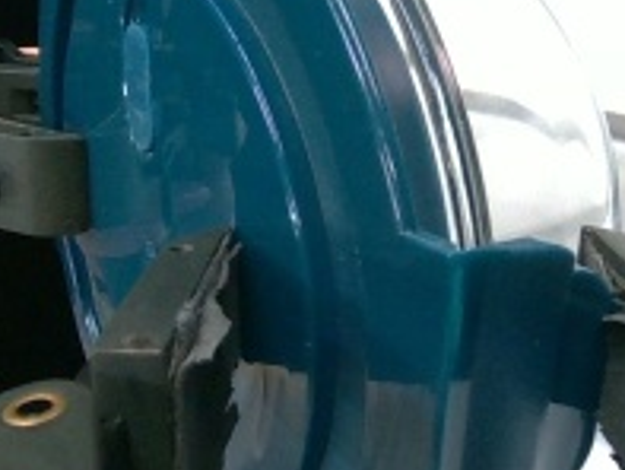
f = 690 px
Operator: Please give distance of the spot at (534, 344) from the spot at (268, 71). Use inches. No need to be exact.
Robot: 2 inches
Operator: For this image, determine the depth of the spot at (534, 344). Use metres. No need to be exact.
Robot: 0.07 metres
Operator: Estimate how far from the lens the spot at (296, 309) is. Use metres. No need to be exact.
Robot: 0.09 metres
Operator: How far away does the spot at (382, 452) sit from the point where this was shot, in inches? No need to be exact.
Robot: 3 inches
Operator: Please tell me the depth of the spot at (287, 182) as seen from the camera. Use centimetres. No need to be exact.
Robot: 8 centimetres
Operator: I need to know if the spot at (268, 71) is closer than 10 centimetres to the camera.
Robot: Yes
